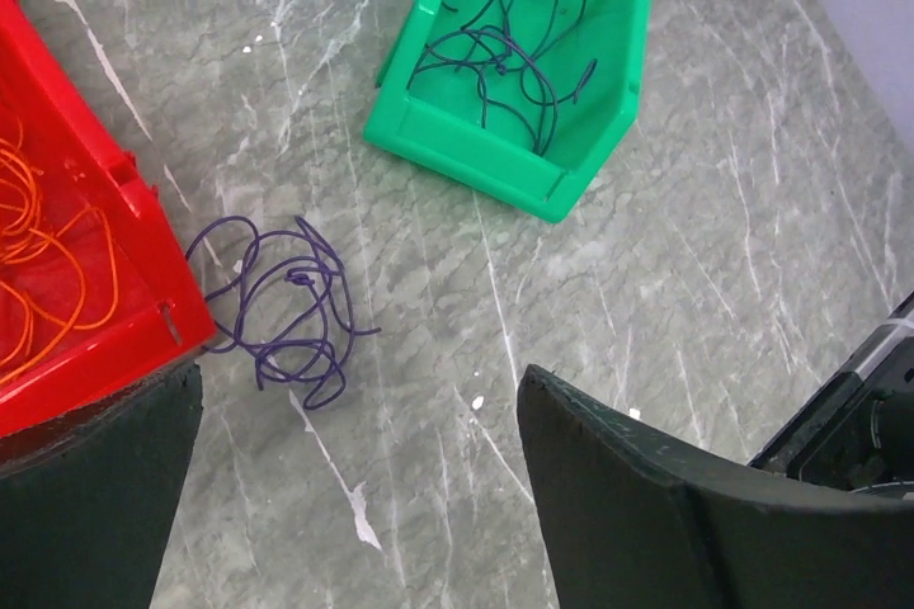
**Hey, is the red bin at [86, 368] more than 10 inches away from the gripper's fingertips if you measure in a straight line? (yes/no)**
No.

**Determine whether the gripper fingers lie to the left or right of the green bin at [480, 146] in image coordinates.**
left

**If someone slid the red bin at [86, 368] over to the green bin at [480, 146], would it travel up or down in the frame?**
up

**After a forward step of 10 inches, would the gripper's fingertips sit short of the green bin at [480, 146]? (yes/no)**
No.

